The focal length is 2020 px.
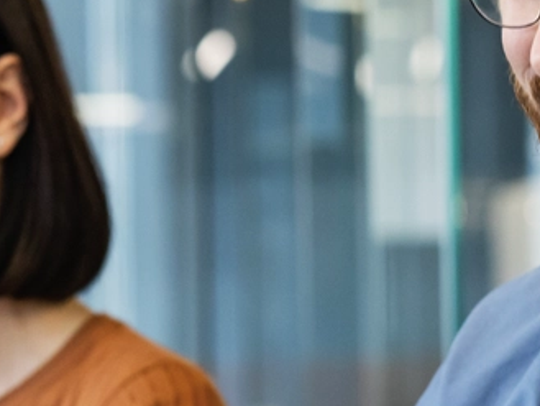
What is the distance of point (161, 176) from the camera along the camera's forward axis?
4320mm

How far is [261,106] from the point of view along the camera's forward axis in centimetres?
407

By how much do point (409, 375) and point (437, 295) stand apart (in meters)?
0.22

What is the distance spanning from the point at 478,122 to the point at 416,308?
680 mm

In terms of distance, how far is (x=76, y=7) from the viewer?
14.5ft

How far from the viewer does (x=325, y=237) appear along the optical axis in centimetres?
376

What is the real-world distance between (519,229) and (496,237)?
34 millimetres

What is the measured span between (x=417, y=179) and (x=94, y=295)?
1105 millimetres

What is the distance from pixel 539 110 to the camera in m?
1.12

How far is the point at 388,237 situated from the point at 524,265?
0.91 m

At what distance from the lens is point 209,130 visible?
4.24 metres

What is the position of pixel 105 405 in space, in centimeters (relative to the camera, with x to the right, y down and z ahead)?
(-12, 15, 150)

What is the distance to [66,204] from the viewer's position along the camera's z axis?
1.62 metres

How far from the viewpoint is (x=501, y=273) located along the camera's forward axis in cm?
254

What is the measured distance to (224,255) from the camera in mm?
4180

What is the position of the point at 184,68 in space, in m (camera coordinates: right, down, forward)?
(-0.18, -0.29, 4.28)

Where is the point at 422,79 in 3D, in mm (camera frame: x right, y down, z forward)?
(239, -194, 3213)
